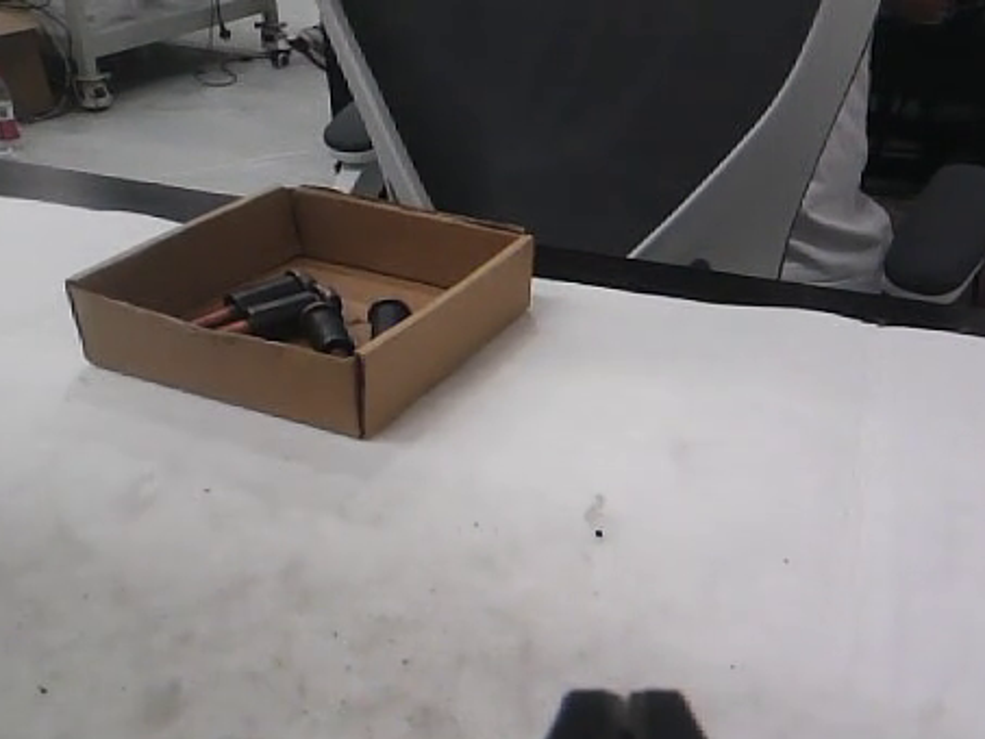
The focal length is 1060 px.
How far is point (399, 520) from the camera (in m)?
0.404
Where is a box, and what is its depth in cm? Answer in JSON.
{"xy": [353, 261], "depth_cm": 59.1}
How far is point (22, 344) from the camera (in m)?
0.501
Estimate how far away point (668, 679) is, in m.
0.342
